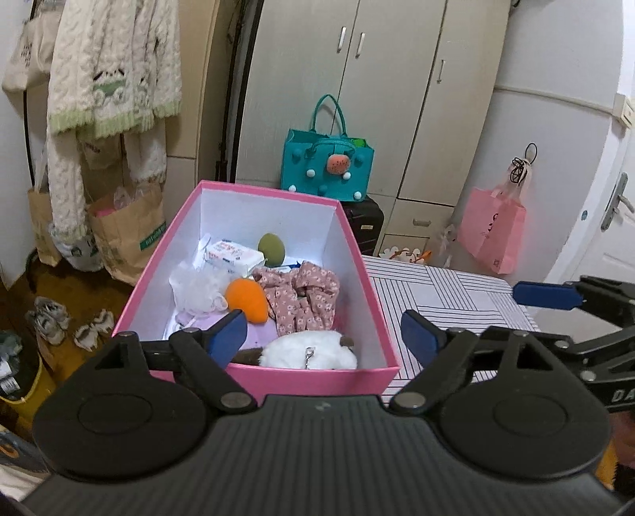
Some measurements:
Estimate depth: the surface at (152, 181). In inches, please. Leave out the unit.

41.2

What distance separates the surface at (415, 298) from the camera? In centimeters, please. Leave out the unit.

44.6

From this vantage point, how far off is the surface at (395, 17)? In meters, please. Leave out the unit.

0.839

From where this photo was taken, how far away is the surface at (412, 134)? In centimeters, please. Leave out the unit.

111.9

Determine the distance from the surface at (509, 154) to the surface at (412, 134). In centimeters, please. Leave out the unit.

42.9

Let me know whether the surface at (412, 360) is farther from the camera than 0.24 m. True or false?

True.

